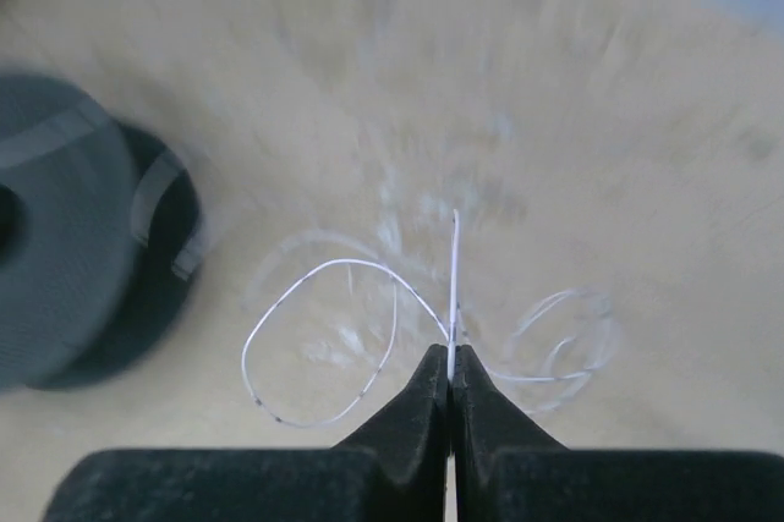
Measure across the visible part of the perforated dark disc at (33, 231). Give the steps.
Real span ≈ 18.0 cm
Endpoints: (33, 76), (33, 378)
Span in the image = 378 - 76 = 302 px
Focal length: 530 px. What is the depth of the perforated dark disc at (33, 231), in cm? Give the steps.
Distance = focal length × real span / span in the image = 530 × 18.0 / 302 = 31.6 cm
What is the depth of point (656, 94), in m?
0.34
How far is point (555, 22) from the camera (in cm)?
35.3
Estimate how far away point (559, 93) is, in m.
0.35
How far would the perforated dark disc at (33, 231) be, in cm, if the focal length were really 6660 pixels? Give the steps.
Distance = focal length × real span / span in the image = 6660 × 18.0 / 302 = 397.0 cm
